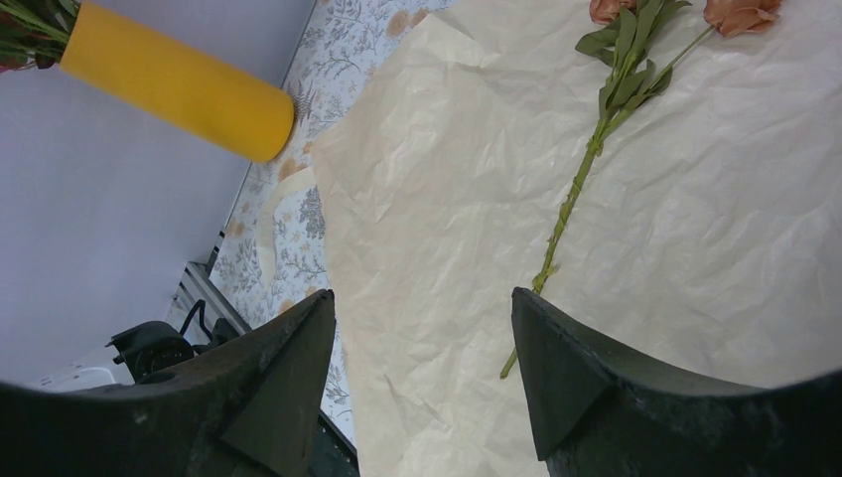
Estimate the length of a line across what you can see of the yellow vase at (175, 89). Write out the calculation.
Actual size ≈ 10.3 cm
Endpoints: (162, 118), (195, 49)
Size in pixels = √((195 - 162)² + (118 - 49)²) = 76 px
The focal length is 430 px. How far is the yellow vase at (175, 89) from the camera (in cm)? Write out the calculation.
Distance = focal length × actual size / size in pixels = 430 × 10.3 / 76 = 58.3 cm
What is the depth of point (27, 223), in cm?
63.7
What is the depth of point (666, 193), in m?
0.298
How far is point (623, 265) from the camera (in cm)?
30.7
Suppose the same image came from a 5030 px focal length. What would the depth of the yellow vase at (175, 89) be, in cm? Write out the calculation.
Distance = focal length × actual size / size in pixels = 5030 × 10.3 / 76 = 681.7 cm
